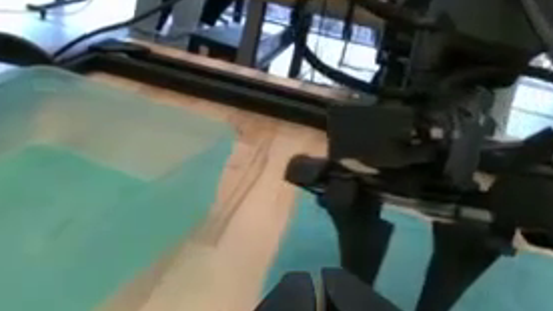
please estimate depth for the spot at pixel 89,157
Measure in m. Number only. 0.555
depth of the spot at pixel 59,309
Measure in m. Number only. 0.337
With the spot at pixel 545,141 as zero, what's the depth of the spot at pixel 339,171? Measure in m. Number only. -0.319
